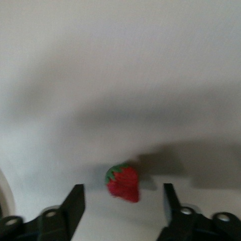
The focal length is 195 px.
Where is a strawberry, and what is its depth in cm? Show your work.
Location: (124, 183)
Edges: (121, 164), (123, 199)
Size in the image = √((123 - 121)² + (199 - 164)²) = 35 px
Physical size ≈ 3.3 cm
Distance from the camera = focal length · physical size / size in the image = 195 · 3.3 / 35 = 18.4 cm
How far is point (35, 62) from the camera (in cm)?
21.3
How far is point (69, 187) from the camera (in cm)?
24.9
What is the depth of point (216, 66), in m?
0.136
